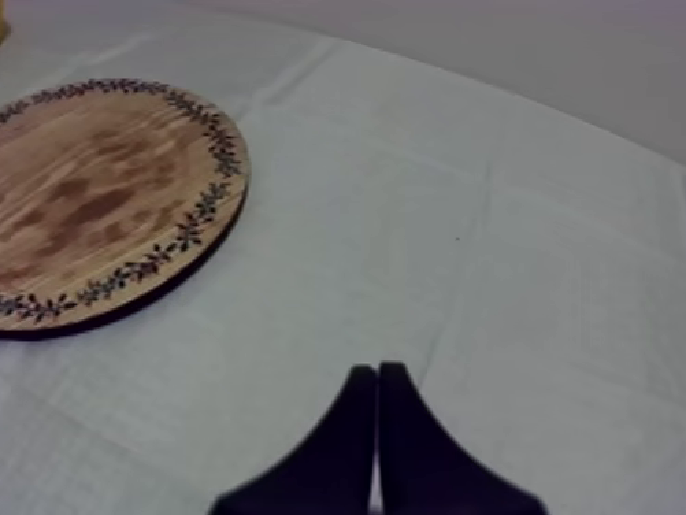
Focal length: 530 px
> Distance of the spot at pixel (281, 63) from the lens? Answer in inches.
The spot at pixel (281, 63) sits about 21.7 inches away.
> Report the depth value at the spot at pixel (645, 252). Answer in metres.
0.423 metres from the camera.
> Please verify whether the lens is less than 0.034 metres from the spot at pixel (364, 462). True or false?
false
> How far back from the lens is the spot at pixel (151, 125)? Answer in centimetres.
Roughly 42.9 centimetres.
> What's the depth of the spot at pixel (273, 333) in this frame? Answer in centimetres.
About 31.4 centimetres.
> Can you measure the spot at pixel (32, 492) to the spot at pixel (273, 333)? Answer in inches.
They're about 6.7 inches apart.
